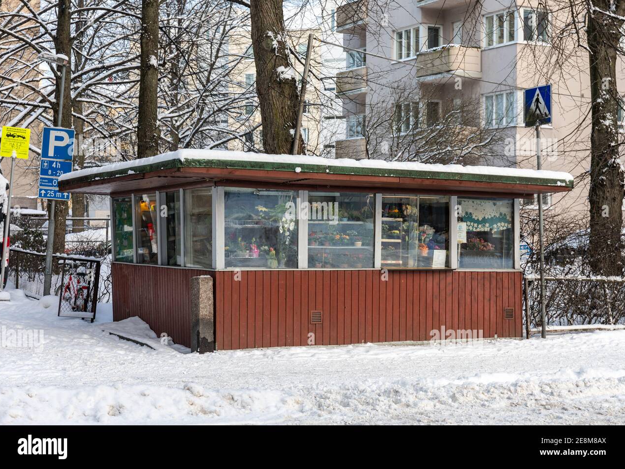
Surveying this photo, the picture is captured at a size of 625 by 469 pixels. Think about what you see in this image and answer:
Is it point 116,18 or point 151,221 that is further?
point 116,18

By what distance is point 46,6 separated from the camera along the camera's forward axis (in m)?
23.5

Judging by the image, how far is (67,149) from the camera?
1607cm

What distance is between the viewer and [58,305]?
53.3 ft

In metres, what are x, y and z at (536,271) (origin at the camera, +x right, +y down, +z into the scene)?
(4.25, 0.69, 14.84)

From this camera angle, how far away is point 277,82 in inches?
528

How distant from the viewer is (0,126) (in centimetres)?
2833

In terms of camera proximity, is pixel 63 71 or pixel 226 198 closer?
pixel 226 198

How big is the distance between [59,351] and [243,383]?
3.92 metres

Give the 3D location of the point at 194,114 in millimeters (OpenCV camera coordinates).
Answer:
(-3715, -3799, 24621)

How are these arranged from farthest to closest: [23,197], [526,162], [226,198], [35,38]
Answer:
[23,197] > [526,162] > [35,38] > [226,198]

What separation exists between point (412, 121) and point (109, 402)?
23.7 metres

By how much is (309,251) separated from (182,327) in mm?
2186

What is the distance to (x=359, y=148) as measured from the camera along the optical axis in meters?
30.1

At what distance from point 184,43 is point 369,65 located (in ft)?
50.8

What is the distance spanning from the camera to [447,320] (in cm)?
1258

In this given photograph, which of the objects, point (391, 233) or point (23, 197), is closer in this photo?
point (391, 233)

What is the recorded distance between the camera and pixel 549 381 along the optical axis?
8518 mm

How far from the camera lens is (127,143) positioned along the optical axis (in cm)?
2495

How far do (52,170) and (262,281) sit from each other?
22.8 ft

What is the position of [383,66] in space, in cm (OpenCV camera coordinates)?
(327, -772, 3585)

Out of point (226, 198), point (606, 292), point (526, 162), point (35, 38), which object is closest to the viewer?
point (226, 198)
